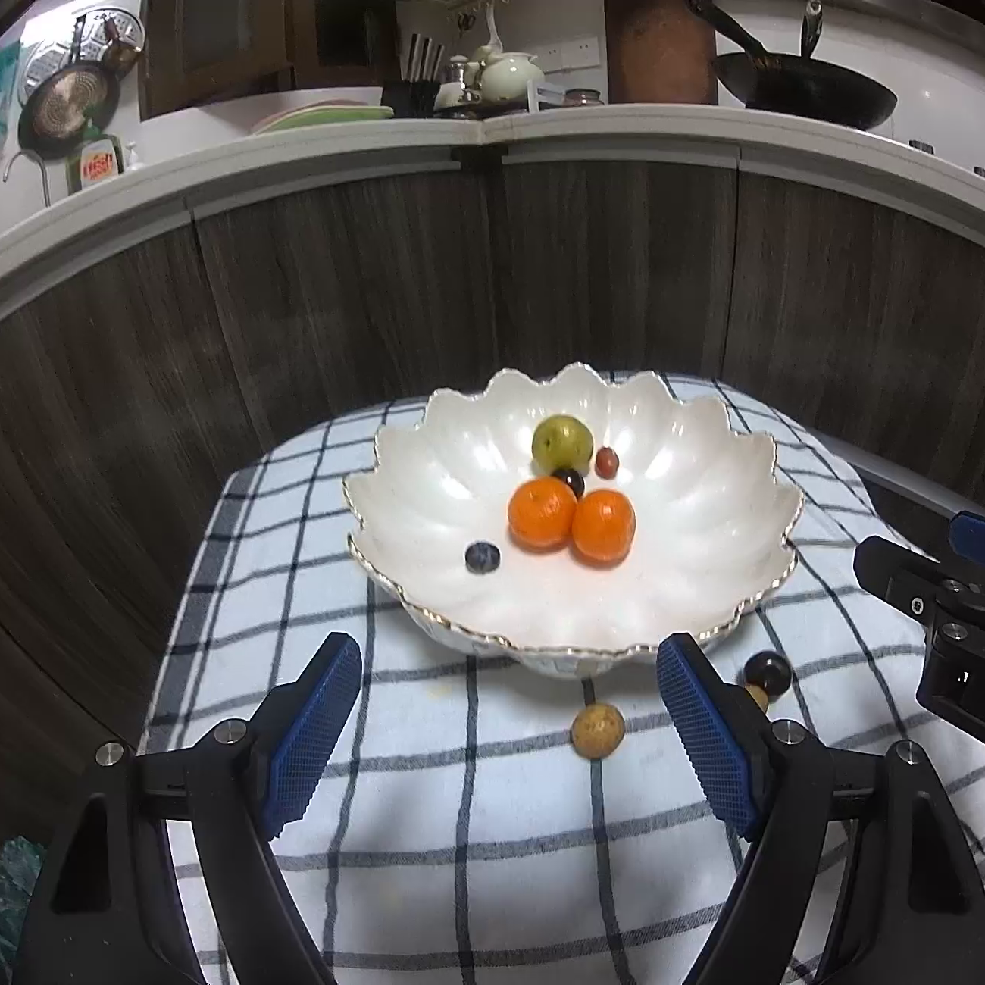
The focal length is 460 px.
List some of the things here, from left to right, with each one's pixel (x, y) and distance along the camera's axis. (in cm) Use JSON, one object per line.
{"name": "dark blueberry", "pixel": [480, 557], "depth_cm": 29.1}
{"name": "green round fruit", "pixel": [561, 441], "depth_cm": 34.2}
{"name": "small red fruit", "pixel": [606, 460], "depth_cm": 36.1}
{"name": "white scalloped bowl", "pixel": [715, 521], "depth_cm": 30.5}
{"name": "dark blueberry", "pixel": [767, 670], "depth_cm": 20.7}

